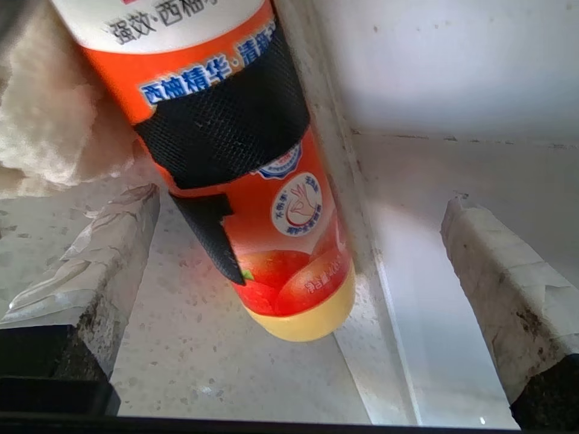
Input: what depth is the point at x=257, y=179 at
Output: 11.6 centimetres
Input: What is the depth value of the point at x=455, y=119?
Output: 13.4 centimetres
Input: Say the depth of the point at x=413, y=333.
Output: 23.5 centimetres
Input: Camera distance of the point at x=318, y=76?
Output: 14.5 centimetres
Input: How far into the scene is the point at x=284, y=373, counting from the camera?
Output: 24.6 centimetres
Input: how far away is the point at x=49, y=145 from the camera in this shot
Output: 9.4 centimetres
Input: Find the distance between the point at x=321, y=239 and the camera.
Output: 14.1 centimetres
